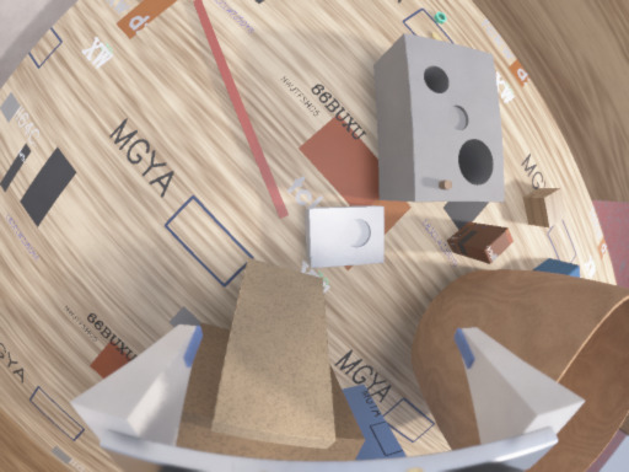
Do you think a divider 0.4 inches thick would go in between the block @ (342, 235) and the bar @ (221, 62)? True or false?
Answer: true
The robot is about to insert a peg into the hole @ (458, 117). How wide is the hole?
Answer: about 0.8 inches
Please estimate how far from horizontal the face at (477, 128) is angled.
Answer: about 0 deg
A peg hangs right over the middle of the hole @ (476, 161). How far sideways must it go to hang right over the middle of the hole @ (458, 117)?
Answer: about 1.5 inches
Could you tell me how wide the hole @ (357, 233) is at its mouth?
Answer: about 1.0 inches
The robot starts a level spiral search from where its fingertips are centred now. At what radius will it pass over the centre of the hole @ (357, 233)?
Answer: about 2.4 inches
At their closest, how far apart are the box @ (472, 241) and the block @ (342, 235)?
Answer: about 3.2 inches
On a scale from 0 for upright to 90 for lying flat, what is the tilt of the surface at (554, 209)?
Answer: about 90 deg
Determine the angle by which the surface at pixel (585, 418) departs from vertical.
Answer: about 2 deg
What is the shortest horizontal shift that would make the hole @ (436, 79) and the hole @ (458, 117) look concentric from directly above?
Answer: about 1.4 inches
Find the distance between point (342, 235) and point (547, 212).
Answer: about 9.7 inches
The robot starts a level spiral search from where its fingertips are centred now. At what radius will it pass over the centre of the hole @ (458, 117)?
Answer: about 6.9 inches
